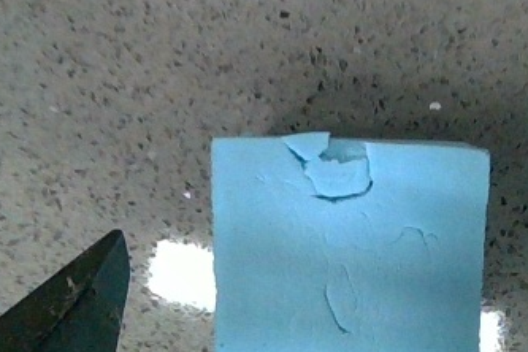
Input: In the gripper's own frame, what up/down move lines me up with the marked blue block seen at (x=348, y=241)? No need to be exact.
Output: 2 cm down
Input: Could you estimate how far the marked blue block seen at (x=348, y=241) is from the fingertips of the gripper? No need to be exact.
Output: around 3 cm
